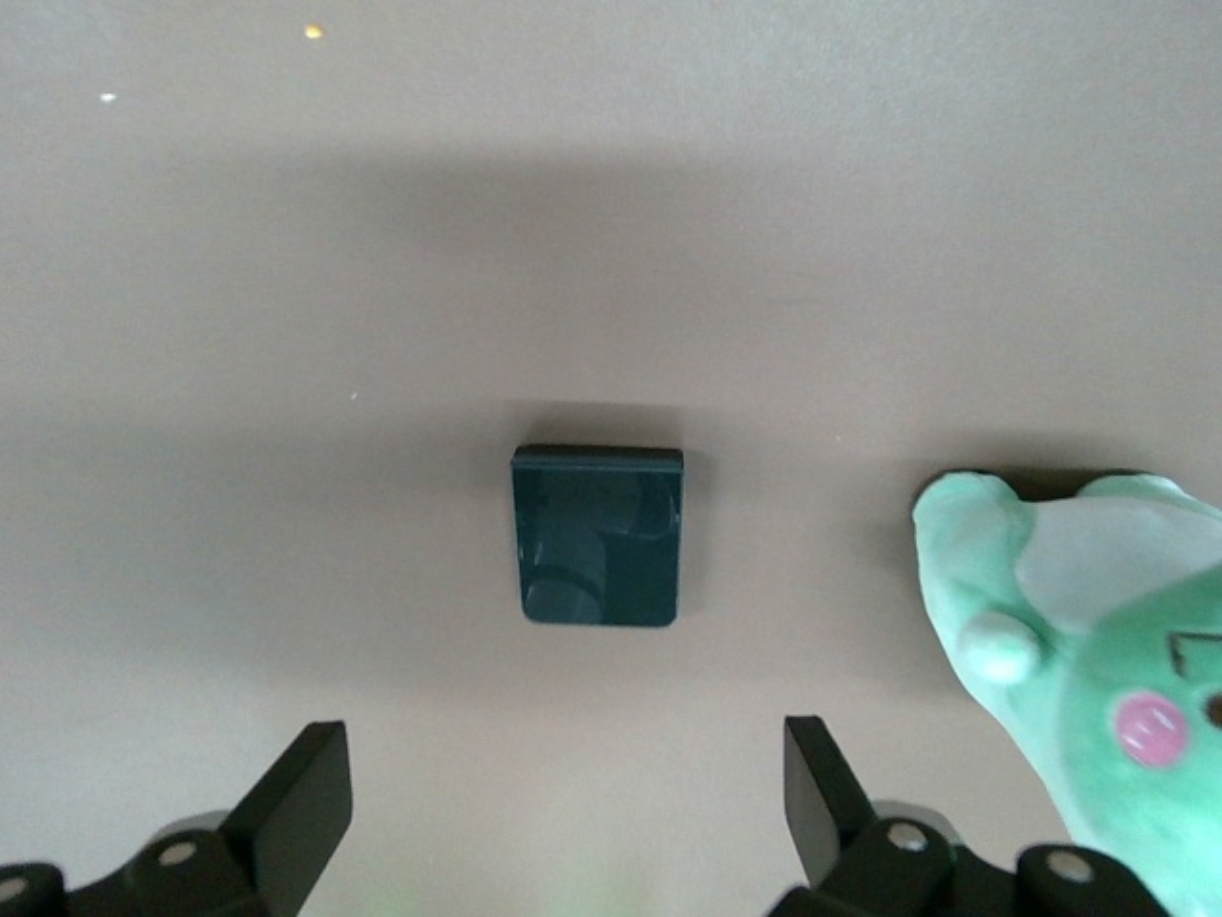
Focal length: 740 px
* **the black phone aperture needed:** 71 millimeters
* **the green plush toy distance to camera:** 189 millimeters
* **distance from the black phone seen at [598, 535] to the green plush toy seen at [1108, 669]:** 187 millimeters
* **the black phone depth estimate:** 317 millimeters
